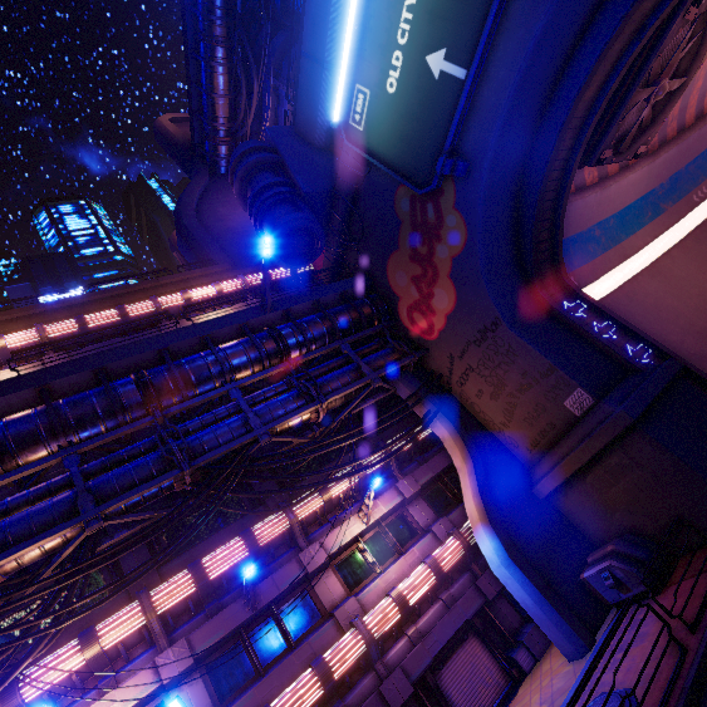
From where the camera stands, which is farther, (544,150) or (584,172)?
(584,172)

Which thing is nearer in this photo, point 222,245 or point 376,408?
point 376,408

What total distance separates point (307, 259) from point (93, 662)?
15646 mm

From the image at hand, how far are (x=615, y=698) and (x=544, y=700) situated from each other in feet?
12.2

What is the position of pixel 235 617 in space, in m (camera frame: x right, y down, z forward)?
(-3.85, 8.62, 13.52)

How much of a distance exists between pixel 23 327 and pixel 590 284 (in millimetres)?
29083

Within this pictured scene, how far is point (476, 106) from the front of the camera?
1254 centimetres

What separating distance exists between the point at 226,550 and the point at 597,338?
604 inches

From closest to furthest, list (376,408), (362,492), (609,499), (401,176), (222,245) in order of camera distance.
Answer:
1. (609,499)
2. (401,176)
3. (362,492)
4. (376,408)
5. (222,245)

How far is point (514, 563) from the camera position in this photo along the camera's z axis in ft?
42.7

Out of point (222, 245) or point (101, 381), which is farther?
point (222, 245)

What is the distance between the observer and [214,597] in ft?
46.2

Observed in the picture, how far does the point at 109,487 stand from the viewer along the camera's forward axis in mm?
11767

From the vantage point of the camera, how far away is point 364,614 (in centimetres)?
1411

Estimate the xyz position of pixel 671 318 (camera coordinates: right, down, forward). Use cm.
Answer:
(1439, -160, 1776)

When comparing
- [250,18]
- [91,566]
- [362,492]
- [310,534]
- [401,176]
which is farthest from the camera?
[250,18]

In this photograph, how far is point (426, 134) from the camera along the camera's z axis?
13631mm

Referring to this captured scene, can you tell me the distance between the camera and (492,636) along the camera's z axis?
49.2ft

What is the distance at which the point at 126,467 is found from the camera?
40.5 ft

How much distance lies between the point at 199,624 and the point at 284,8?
43105mm

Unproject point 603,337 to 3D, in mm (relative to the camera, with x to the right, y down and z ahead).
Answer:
(9332, -619, 14720)

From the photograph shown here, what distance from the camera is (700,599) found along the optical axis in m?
9.41

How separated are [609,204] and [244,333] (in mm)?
18499
